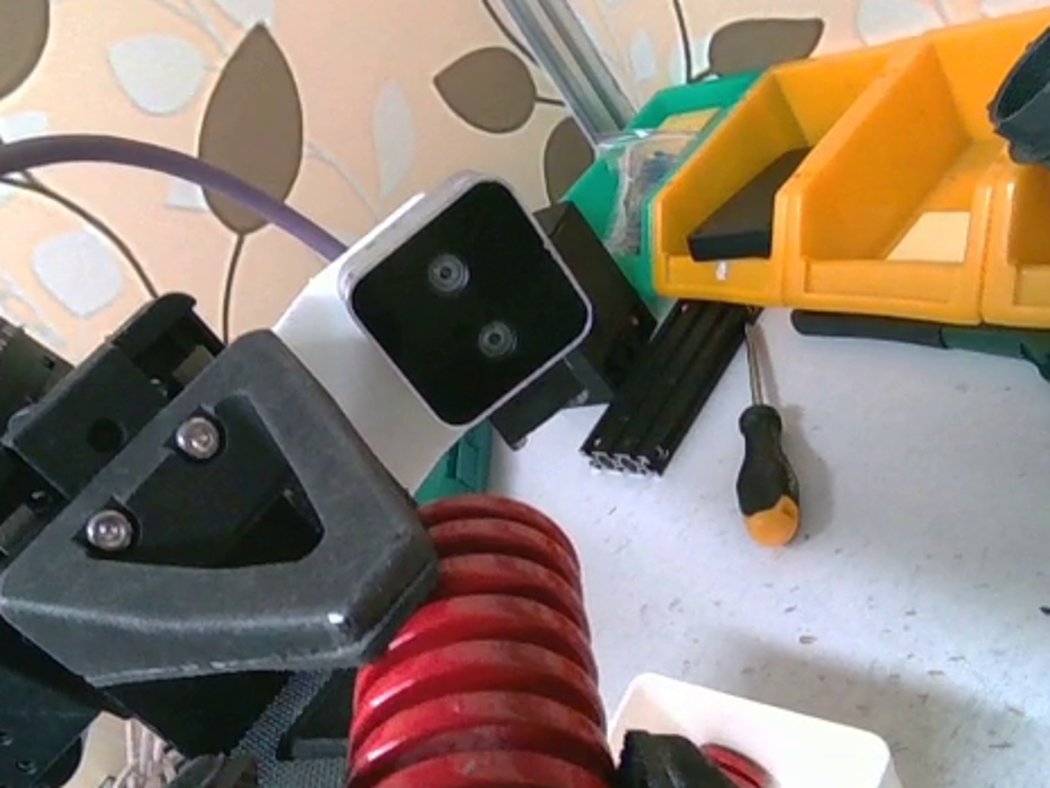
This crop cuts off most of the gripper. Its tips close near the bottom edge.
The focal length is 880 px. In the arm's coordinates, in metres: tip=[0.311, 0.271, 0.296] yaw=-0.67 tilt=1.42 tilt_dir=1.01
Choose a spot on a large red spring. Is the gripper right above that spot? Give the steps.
Large red spring: at (482, 703)
Spot straight below the gripper: (421, 786)
Gap right in the image ≈ 0.013 m
Gap up in the image ≈ 0.001 m
Image right, in the arm's axes = (cos(yaw), sin(yaw)) = (cos(-0.67), sin(-0.67)) = (0.784, -0.621)
Image up, in the arm's axes = (-sin(yaw), cos(yaw)) = (0.621, 0.784)
Move = gap right · image right + gap up · image up = 0.013 · (0.784, -0.621) + 0.001 · (0.621, 0.784) = (0.011, -0.007) m
Target = tip + move = (0.311, 0.271) + (0.011, -0.007) = (0.322, 0.264) m
Distance to move = √(0.011² + (-0.007)²) = 0.013 m
Lined up (within 0.02 m)? 0.013 < 0.02, so yes
